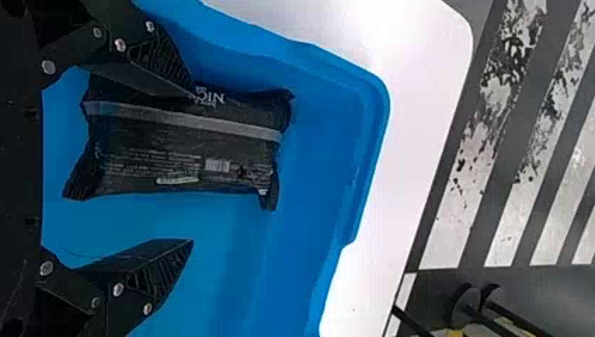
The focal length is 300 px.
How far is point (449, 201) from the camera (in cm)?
171.8
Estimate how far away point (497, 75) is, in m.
1.648
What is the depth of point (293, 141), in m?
0.259
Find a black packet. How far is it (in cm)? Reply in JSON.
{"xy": [171, 143], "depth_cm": 17.5}
